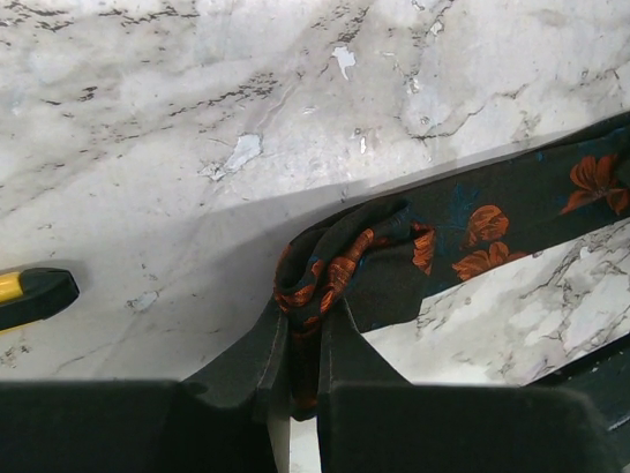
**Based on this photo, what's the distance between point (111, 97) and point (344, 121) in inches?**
3

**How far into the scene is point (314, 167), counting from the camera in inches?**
6

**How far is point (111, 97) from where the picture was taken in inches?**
5

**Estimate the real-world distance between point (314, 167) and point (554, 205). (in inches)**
4

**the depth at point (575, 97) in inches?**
7

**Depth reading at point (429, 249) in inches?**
6

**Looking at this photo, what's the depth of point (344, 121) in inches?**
6

